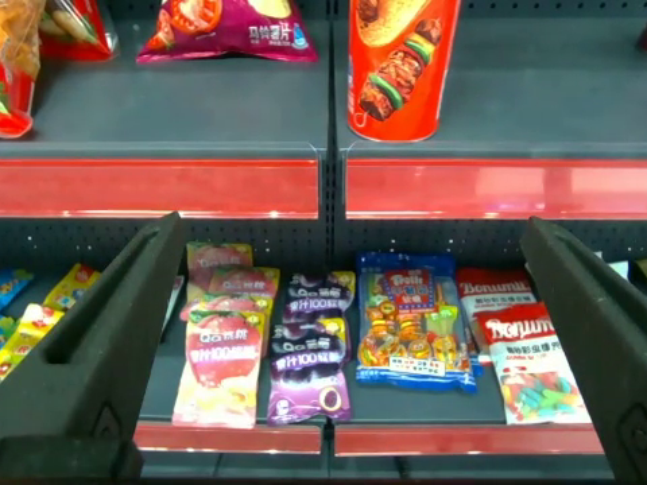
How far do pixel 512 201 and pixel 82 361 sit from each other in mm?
274

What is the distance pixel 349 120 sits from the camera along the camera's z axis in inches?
12.45

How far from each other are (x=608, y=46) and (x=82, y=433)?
0.534 m

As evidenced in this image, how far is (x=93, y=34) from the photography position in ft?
1.387

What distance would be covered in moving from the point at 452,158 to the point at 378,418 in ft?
1.344

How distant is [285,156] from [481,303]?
50.0 centimetres

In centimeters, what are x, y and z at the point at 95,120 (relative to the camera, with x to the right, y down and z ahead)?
(-17.0, -9.1, 32.9)

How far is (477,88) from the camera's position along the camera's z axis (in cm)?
35.9

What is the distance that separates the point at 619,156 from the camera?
0.279m

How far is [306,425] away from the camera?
566 mm

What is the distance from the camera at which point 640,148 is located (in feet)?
0.917

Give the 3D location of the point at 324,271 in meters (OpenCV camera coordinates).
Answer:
(0.003, 0.051, 0.739)

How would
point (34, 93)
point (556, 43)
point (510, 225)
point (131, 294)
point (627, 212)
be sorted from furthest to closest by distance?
point (510, 225) → point (556, 43) → point (34, 93) → point (627, 212) → point (131, 294)

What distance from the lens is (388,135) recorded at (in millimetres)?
293

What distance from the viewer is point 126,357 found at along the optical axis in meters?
0.089

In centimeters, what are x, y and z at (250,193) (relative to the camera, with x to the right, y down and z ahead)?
(-4.8, -3.2, 29.1)

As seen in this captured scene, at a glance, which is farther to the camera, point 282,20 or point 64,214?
point 282,20

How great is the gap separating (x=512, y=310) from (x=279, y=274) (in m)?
0.370

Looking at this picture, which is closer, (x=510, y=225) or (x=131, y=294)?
(x=131, y=294)

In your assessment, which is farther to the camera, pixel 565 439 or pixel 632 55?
pixel 565 439

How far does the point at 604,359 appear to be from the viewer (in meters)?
0.090

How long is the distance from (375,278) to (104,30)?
0.479 metres

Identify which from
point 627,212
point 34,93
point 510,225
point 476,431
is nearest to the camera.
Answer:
point 627,212
